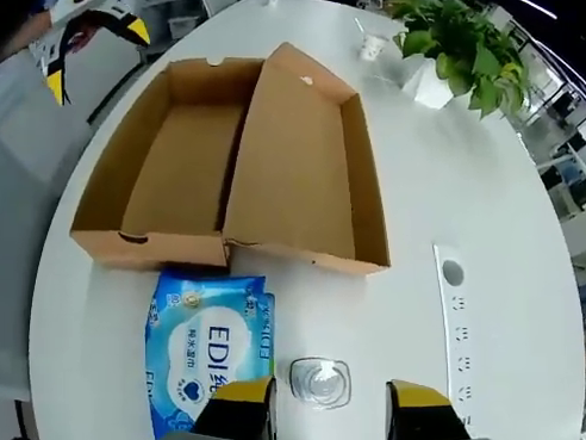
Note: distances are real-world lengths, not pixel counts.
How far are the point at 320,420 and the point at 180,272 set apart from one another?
196mm

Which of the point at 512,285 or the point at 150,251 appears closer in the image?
the point at 150,251

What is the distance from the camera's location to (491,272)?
1.002ft

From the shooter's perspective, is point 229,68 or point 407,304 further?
point 229,68

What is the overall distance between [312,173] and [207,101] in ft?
0.797

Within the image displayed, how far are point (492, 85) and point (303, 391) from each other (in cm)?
58.1

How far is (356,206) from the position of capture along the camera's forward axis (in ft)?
0.962

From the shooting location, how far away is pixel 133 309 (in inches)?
8.56

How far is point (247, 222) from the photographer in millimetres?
193

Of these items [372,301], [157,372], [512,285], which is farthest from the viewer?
[512,285]

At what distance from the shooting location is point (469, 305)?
271 mm

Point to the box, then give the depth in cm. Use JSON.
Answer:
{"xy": [226, 178], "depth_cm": 30.6}

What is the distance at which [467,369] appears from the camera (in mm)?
225

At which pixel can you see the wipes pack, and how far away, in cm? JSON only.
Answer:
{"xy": [205, 348], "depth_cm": 18.2}

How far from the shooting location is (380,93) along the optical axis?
0.486m

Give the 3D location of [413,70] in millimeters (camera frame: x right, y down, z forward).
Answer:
(257, -362, 463)

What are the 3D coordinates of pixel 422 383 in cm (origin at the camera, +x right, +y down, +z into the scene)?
(14.5, 18.5, 21.5)

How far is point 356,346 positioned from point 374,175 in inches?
7.69

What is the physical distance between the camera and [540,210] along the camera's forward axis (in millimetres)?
443
